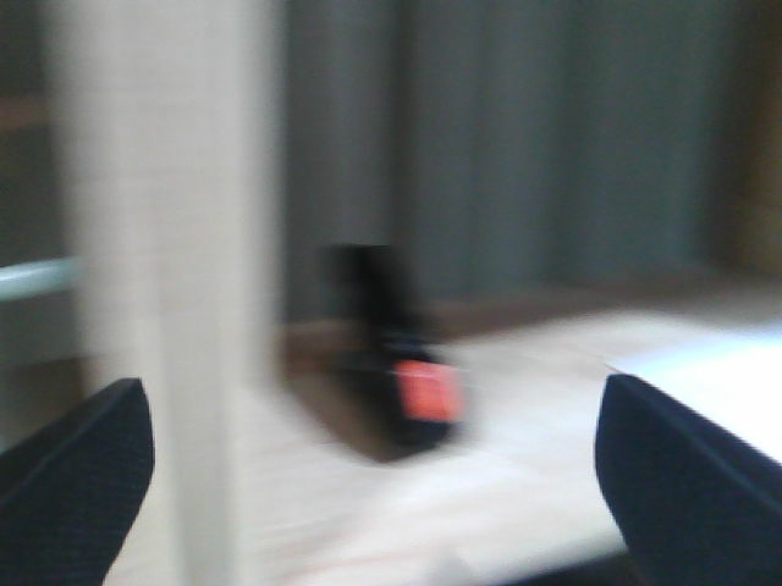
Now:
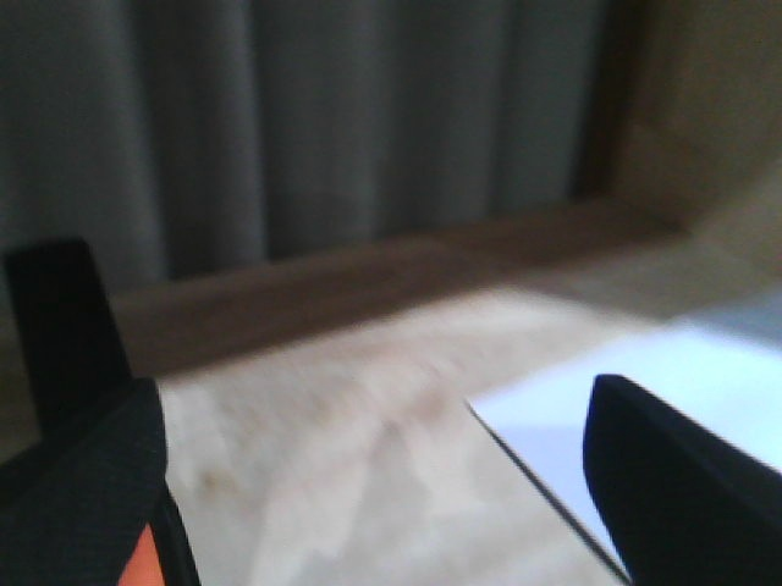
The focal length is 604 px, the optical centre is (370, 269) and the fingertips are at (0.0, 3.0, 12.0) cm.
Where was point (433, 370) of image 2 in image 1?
[576, 348]
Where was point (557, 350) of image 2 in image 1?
[674, 341]
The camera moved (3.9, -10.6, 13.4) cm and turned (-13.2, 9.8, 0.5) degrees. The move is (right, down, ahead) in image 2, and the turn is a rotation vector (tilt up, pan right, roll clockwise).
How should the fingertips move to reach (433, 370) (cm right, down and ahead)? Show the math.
Same point in image 1: (576, 348)
Lens distortion: small
Without the rotation = (576, 348) rotated by (13.2, -9.8, -0.5) degrees = (465, 206)
Shift in y = 206 - 370 = -164 px
Pixels from centre = 206 - 269 = -63 px
Depth = (focal length × move down - pixels from centre × move ahead) / shift = (604 × (-10.6) - (-63) × 13.4) / (-164) = (-6402.4 - (-844.2)) / (-164) = -5558.2 / (-164) = 33.9 cm
Right of the camera = (x - centre x) × depth / focal length = (433 - 370) × 33.9 / 604 = 3.5 cm
Down from the camera = (y - centre y) × depth / focal length = (370 - 269) × 33.9 / 604 = 5.7 cm
Offset = (right, down, depth) - fingertips = (3.5, 5.7, 33.9) - (0.0, 3.0, 12.0) = (3.5, 2.7, 21.9) cm
Between the fingers? no
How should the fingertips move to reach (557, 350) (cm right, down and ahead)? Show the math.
Same point in image 1: (674, 341)
Lens distortion: small
Without the rotation = (674, 341) rotated by (13.2, -9.8, -0.5) degrees = (553, 199)
Shift in y = 199 - 350 = -151 px
Pixels from centre = 199 - 269 = -70 px
Depth = (focal length × move down - pixels from centre × move ahead) / shift = (604 × (-10.6) - (-70) × 13.4) / (-151) = (-6402.4 - (-938)) / (-151) = -5464.4 / (-151) = 36.2 cm
Right of the camera = (x - centre x) × depth / focal length = (557 - 370) × 36.2 / 604 = 11.2 cm
Down from the camera = (y - centre y) × depth / focal length = (350 - 269) × 36.2 / 604 = 4.9 cm
Offset = (right, down, depth) - fingertips = (11.2, 4.9, 36.2) - (0.0, 3.0, 12.0) = (11.2, 1.9, 24.2) cm
Between the fingers? no
